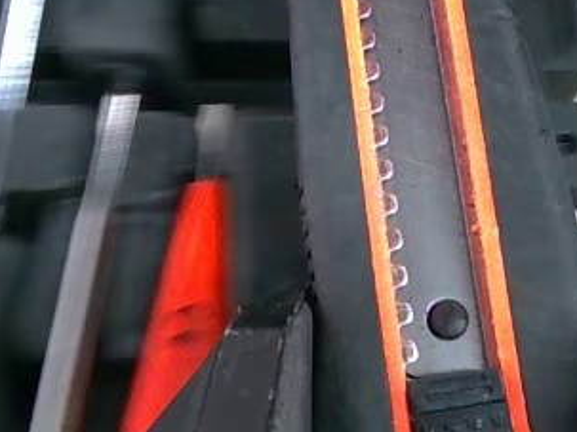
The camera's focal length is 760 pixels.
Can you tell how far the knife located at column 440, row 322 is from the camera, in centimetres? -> 9.6
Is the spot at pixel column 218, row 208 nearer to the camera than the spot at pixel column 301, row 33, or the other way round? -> spot at pixel column 301, row 33
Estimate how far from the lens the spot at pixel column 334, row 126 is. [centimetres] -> 10.9
